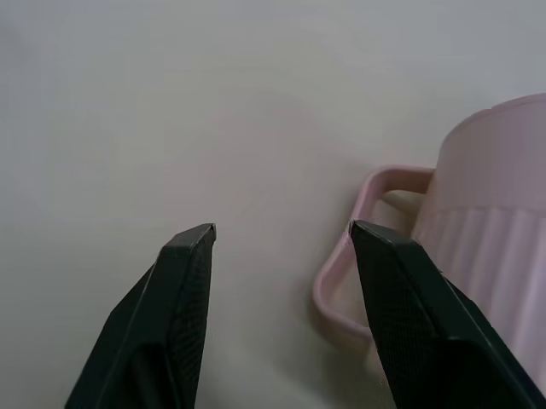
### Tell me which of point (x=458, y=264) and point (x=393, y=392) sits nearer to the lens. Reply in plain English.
In this photo, of point (x=458, y=264) and point (x=393, y=392), the one closer to the camera is point (x=393, y=392).

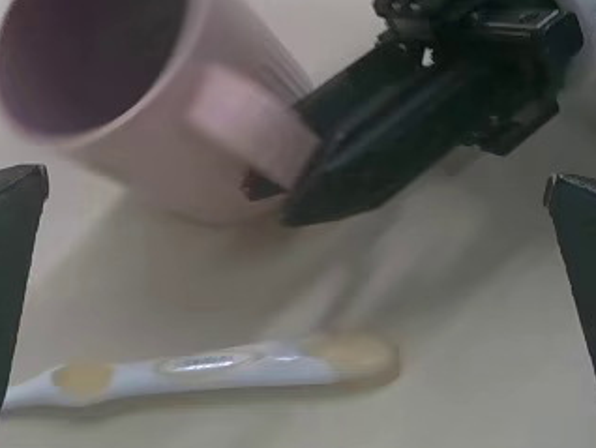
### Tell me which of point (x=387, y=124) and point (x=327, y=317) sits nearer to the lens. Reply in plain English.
In this photo, of point (x=387, y=124) and point (x=327, y=317), the one closer to the camera is point (x=387, y=124).

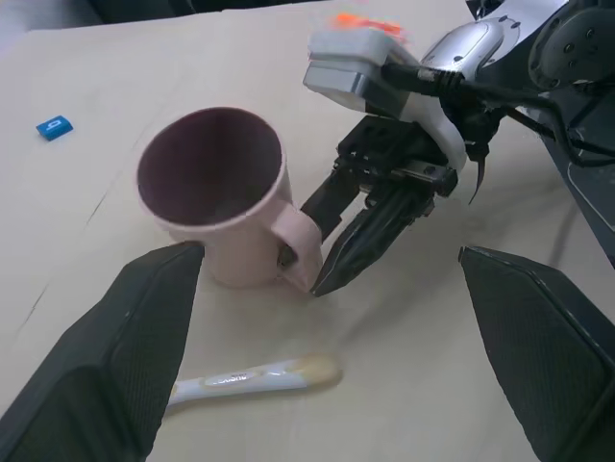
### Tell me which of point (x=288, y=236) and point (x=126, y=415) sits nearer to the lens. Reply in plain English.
In this photo, of point (x=288, y=236) and point (x=126, y=415), the one closer to the camera is point (x=126, y=415).

